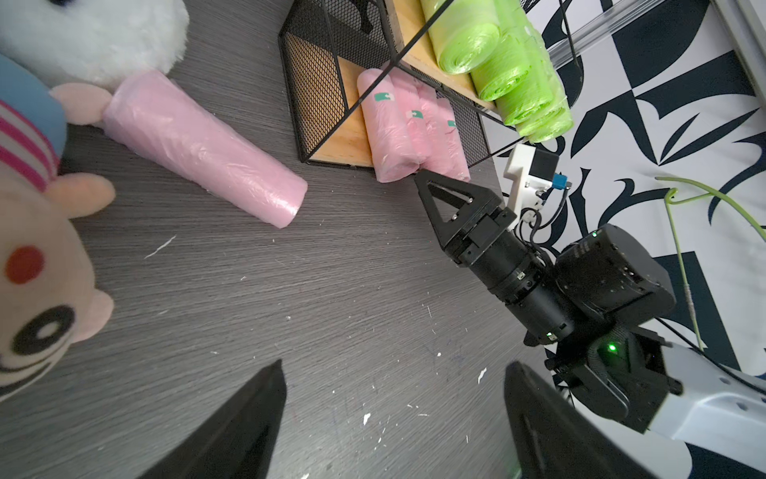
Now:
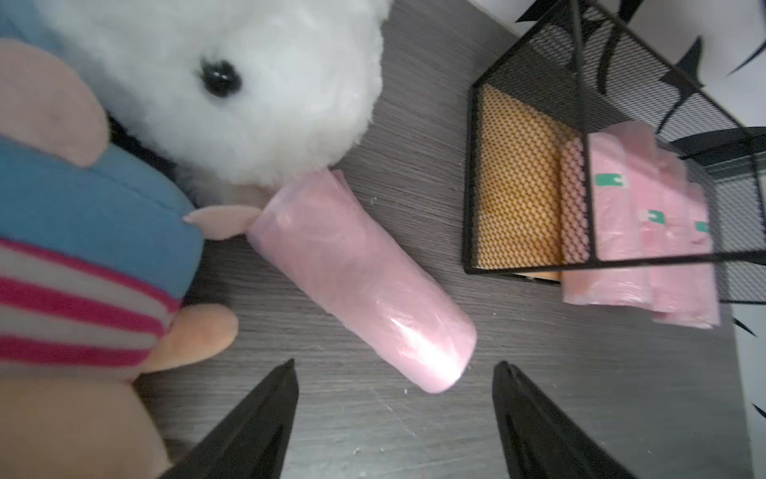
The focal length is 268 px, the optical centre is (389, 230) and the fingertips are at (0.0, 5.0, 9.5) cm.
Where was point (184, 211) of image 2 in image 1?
[47, 89]
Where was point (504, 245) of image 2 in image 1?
[327, 142]
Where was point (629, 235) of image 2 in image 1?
[399, 127]
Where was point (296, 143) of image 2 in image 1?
[127, 46]
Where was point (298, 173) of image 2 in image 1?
[134, 71]
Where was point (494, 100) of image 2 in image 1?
[297, 44]
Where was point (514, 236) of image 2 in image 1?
[333, 136]
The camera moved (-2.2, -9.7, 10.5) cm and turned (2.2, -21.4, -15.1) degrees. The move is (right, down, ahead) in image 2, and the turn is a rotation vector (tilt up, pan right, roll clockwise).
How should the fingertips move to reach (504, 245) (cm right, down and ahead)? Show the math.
Same point in image 1: (327, 142)
Lens distortion: small, but non-square pixels can throw off triangulation
Depth ≈ 21.2 cm
Right of the camera = (x - centre x) × depth / focal length = (504 - 389) × 21.2 / 268 = 9.1 cm
Down from the camera = (y - centre y) × depth / focal length = (245 - 230) × 21.2 / 268 = 1.2 cm
Offset = (right, down, depth) - fingertips = (9.1, 1.2, 21.2) - (0.0, 5.0, 9.5) = (9.1, -3.8, 11.7) cm
Between the fingers? no
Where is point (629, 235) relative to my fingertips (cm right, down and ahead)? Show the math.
Same point in image 1: (399, 127)
Lens distortion: small
With the camera's turn undone = (399, 127) rotated by (-2.2, 21.4, 15.1) degrees = (533, 149)
Disparity in x = 533 - 629 = -96 px
Pixels from centre = 533 - 389 = 144 px
Depth = (focal length × move right - pixels from centre × move ahead) / disparity = (268 × (-2.2) - 144 × 10.5) / (-96) = (-589.6 - 1512) / (-96) = -2101.6 / (-96) = 21.9 cm
Right of the camera = (x - centre x) × depth / focal length = (629 - 389) × 21.9 / 268 = 19.6 cm
Down from the camera = (y - centre y) × depth / focal length = (235 - 230) × 21.9 / 268 = 0.4 cm
Offset = (right, down, depth) - fingertips = (19.6, 0.4, 21.9) - (0.0, 5.0, 9.5) = (19.6, -4.6, 12.4) cm
Between the fingers? no
